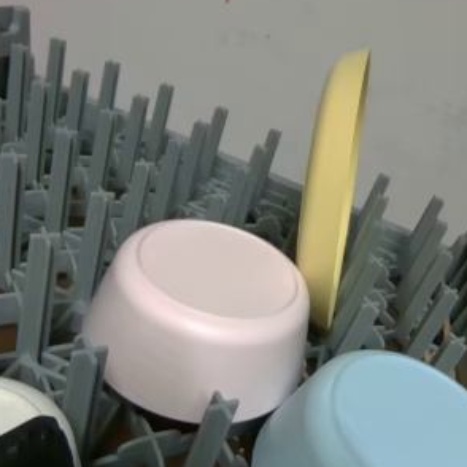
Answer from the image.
- Width of the white bowl @ <197, 315> please. Tell me briefly.
- My estimate is 0.103m.
- Find the depth of the light blue bowl @ <385, 461>. Tell me briefly.
- The depth is 0.192m.
- Give the 3D distance separating the light blue bowl @ <385, 461> and the white bowl @ <197, 315>. Tell me briefly.
- 0.097m or so.
